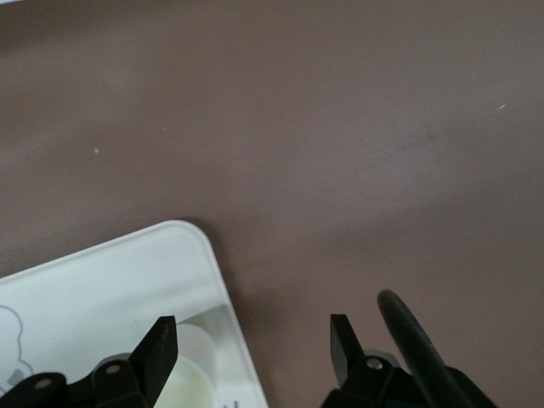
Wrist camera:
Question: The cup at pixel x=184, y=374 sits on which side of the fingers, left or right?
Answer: left

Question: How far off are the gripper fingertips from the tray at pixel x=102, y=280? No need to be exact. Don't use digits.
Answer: seven inches

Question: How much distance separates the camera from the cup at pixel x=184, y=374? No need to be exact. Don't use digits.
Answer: nine inches

